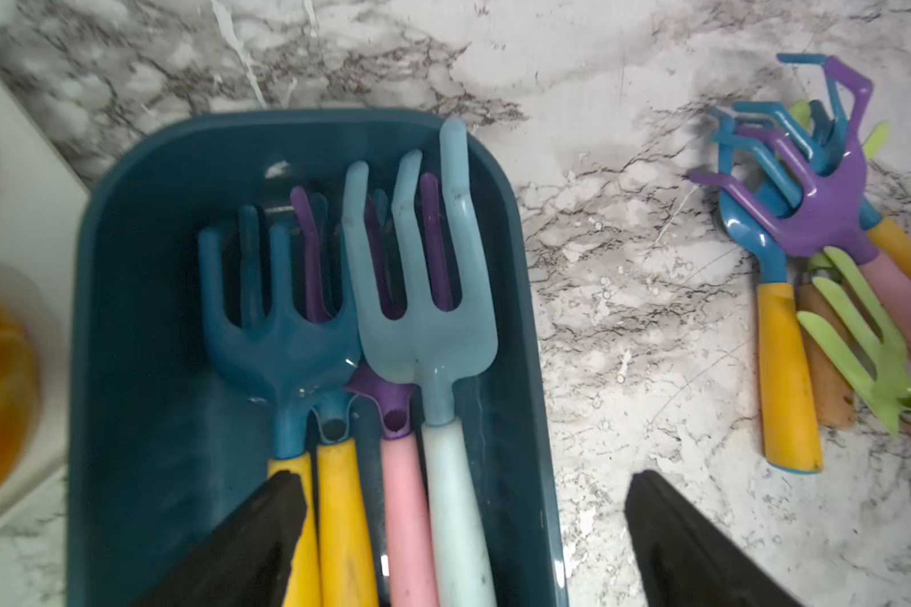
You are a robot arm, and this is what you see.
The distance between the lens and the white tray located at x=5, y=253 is 18.2 centimeters.
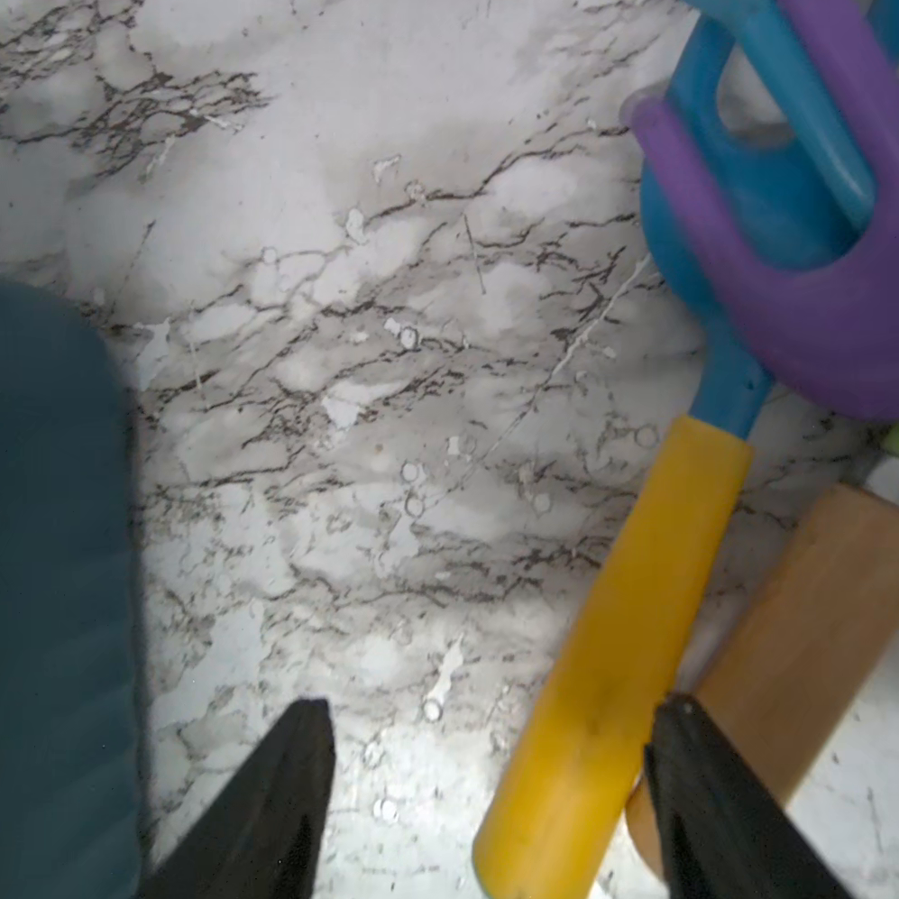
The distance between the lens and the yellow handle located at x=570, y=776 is 12.5 centimeters.
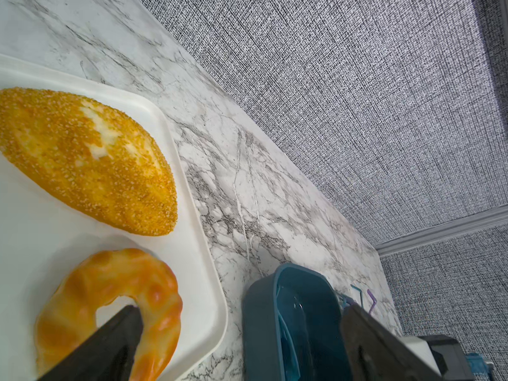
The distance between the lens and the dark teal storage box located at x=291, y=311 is 32.6 centimeters.
